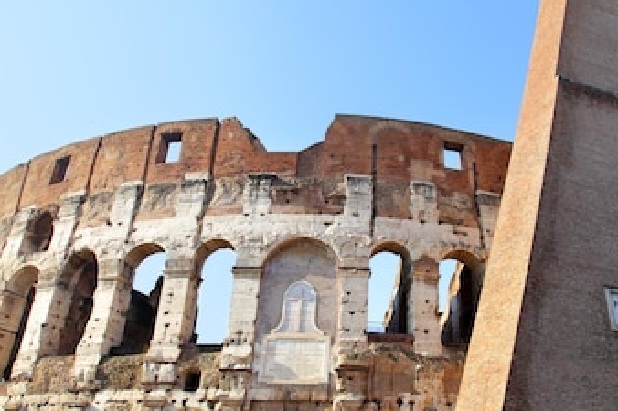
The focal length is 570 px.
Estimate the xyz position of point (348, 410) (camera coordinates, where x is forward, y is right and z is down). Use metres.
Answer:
(11.63, 0.83, 4.21)

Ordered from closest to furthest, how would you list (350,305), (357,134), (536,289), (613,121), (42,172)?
(536,289)
(613,121)
(350,305)
(357,134)
(42,172)

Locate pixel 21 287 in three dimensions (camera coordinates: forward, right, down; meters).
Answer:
(16.55, -7.63, 2.25)

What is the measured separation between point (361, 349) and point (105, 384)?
5688mm

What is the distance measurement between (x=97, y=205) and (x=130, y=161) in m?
1.45

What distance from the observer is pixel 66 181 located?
56.9ft

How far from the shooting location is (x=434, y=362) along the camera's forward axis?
12.2 m

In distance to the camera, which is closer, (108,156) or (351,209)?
(351,209)

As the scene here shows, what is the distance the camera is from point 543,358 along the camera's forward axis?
746cm

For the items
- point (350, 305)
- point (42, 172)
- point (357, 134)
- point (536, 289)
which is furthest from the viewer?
point (42, 172)

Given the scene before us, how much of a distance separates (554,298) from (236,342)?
23.6 ft

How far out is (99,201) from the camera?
16237mm

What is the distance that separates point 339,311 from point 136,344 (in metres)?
6.47

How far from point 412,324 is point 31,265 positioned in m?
10.2

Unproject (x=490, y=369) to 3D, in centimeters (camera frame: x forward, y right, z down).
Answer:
(760, 252, 228)

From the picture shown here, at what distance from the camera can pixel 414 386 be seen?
39.2ft

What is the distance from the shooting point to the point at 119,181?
16249 mm

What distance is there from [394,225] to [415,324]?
98.5 inches

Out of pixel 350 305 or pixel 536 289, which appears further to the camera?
pixel 350 305

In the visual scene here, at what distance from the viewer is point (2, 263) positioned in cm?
1700

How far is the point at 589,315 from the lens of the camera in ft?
26.4

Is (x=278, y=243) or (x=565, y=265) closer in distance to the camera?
(x=565, y=265)

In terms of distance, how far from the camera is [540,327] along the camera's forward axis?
7.68m
